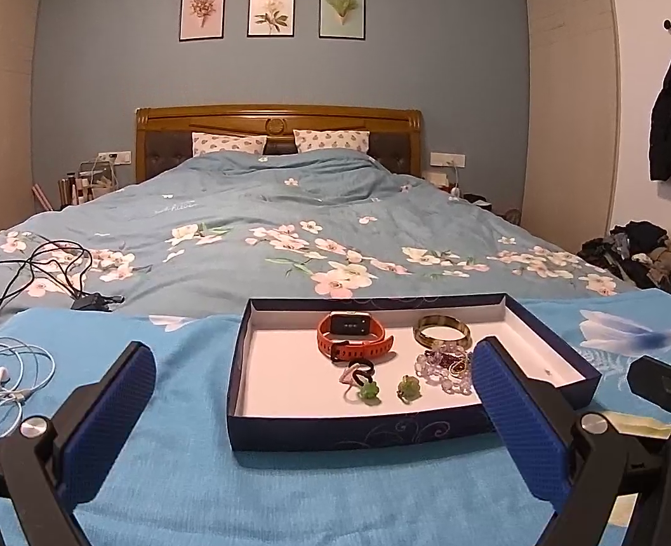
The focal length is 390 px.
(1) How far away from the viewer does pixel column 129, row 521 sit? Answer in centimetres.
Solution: About 16.7 centimetres.
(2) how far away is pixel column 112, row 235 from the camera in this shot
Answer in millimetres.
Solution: About 973 millimetres.
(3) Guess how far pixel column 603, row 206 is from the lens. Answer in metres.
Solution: About 1.788 metres.
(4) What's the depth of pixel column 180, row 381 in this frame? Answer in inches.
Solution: About 12.0 inches.
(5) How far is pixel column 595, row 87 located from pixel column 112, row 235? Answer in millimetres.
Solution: About 2437 millimetres.
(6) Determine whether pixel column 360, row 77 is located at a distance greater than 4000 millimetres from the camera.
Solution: Nope.
